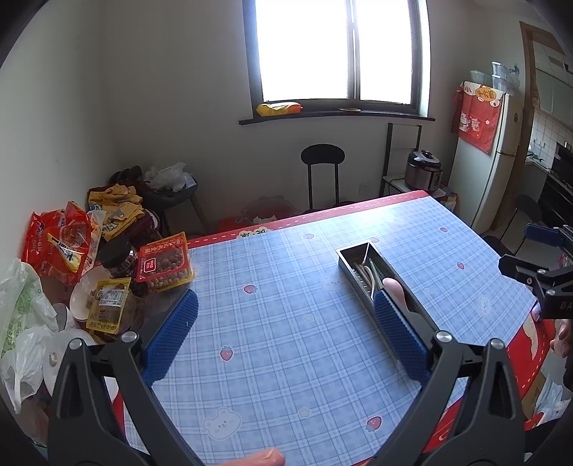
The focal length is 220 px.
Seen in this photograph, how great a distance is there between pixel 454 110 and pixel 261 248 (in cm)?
214.3

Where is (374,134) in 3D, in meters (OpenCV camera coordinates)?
(0.619, -0.680, 1.383)

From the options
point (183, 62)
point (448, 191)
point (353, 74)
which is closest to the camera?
point (183, 62)

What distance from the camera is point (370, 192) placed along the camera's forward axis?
66.06 inches

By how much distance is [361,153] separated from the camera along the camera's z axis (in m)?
1.444

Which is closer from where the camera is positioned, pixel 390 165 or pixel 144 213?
pixel 144 213

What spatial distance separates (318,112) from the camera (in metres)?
1.180

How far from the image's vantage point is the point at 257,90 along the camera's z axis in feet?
3.548

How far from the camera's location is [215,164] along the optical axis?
3.894ft

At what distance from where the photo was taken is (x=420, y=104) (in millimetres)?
1427

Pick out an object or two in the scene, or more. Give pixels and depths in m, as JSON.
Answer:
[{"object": "tray", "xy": [349, 255], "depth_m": 0.519}]

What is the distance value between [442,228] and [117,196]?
1252mm

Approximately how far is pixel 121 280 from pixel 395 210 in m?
0.801

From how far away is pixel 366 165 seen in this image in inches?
59.59

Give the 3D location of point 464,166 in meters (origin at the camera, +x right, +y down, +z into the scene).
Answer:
(1.599, -0.576, 1.455)

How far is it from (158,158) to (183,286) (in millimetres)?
911

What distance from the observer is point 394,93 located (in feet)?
4.528

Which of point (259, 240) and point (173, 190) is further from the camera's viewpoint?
point (173, 190)
